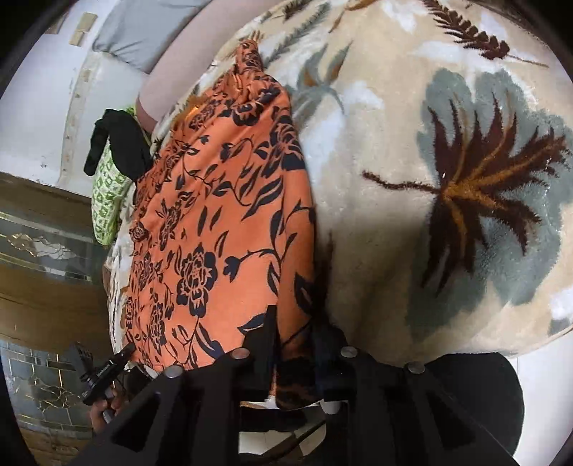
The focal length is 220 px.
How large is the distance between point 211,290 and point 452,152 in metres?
0.188

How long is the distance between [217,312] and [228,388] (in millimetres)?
109

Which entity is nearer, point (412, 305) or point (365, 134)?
point (412, 305)

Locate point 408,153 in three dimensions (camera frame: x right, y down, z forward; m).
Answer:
(0.058, -0.048, 0.089)

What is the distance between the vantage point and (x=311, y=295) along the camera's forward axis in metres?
0.105

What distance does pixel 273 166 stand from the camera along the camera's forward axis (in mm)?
154

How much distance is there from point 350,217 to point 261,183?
8.2 cm

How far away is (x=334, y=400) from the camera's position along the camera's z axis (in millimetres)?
66

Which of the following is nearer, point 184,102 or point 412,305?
point 412,305

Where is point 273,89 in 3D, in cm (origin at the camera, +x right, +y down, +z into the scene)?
(-1.8, -16.9, 18.2)

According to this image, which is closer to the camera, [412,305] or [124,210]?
[412,305]

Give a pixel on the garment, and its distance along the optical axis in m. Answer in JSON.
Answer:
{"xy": [222, 229], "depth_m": 0.175}

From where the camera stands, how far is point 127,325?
36.2 cm

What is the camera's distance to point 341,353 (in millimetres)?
76

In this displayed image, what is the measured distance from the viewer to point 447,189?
0.078m

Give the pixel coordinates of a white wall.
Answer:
(39, 100)

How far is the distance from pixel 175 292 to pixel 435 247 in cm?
23.3

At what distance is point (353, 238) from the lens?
0.105 metres

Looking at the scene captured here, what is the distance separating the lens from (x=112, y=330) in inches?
22.34
